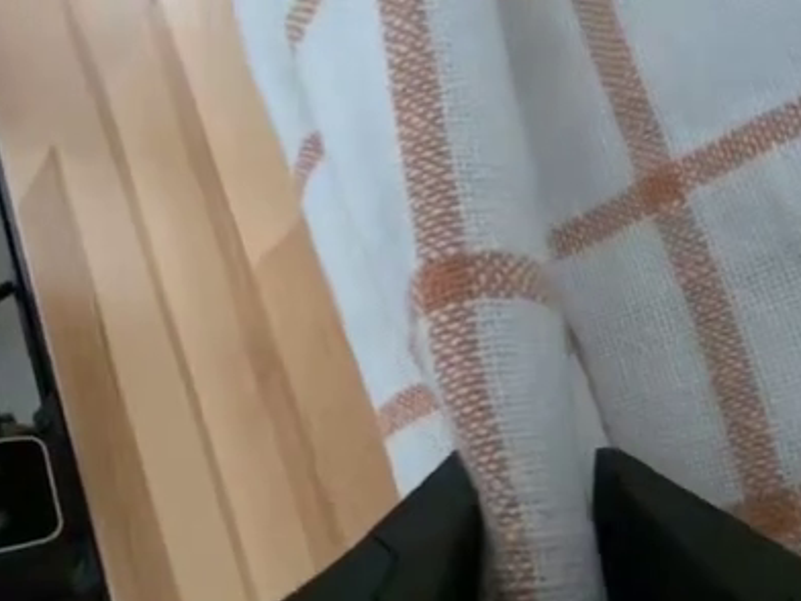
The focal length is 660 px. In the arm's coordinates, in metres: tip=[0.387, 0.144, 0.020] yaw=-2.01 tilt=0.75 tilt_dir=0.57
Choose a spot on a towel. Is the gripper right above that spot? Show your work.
Towel: at (520, 387)
Spot straight below the gripper: (609, 466)
Gap right in the picture ≈ 0.007 m (measured parallel to the ground, though from here the point appears left of the landing spot)
Gap up in the picture ≈ 0.016 m
Picture right, in the arm's axes = (cos(yaw), sin(yaw)) = (cos(-2.01), sin(-2.01)) = (-0.425, -0.905)
Picture up, in the arm's axes = (-sin(yaw), cos(yaw)) = (0.905, -0.425)
Move = gap right × picture right + gap up × picture up = 0.007 × (-0.425, -0.905) + 0.016 × (0.905, -0.425) = (0.012, -0.013) m
Target = tip + move = (0.387, 0.144) + (0.012, -0.013) = (0.399, 0.131) m
Length of the move = √(0.012² + (-0.013)²) = 0.018 m
Lined up (within 0.02 m)? 0.018 < 0.02, so yes
